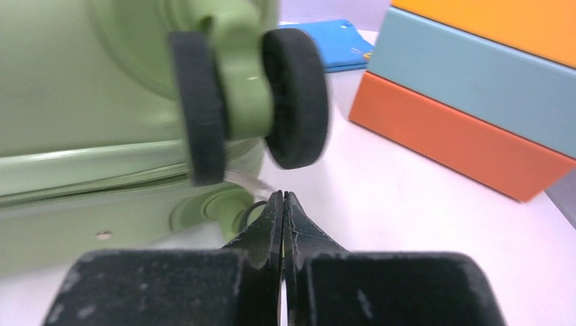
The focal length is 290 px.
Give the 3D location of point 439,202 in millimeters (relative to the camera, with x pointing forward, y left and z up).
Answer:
(324, -169, -43)

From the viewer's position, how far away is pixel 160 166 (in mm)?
164

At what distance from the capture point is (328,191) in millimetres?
315

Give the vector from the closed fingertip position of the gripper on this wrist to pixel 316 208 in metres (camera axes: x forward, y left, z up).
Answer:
(0.149, -0.032, -0.029)

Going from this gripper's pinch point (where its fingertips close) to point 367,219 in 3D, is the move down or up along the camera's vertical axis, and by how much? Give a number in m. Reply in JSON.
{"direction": "down", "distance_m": 0.040}

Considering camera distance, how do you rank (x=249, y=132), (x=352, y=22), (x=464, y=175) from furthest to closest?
(x=352, y=22)
(x=464, y=175)
(x=249, y=132)

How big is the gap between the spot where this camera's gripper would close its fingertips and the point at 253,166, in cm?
5.2

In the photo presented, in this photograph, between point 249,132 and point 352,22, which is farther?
point 352,22

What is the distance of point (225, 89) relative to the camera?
0.09m

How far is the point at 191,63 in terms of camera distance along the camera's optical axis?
0.08 m

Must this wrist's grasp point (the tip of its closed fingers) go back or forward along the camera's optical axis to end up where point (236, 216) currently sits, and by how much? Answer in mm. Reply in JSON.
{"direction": "forward", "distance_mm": 64}

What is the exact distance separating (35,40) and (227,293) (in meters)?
0.13

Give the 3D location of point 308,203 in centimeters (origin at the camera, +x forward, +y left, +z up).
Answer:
(30.2, -2.3, -4.0)

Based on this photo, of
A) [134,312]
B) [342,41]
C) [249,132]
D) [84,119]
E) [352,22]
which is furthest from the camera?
[352,22]

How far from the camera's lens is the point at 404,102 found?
1.114 ft

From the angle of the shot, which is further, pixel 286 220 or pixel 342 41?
pixel 342 41

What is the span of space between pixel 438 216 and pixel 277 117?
0.27 metres

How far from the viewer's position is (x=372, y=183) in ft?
1.08

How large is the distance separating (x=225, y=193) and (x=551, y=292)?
31.0 cm

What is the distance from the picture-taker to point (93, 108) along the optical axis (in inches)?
5.08

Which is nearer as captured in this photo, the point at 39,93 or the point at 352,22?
the point at 39,93

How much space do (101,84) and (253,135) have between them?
72mm

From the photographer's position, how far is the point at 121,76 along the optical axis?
12.3cm

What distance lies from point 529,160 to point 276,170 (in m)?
0.27

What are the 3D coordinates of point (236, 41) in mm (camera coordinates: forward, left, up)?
(96, 16, 40)

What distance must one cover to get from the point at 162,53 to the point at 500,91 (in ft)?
1.01

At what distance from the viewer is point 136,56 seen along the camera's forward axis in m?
0.12
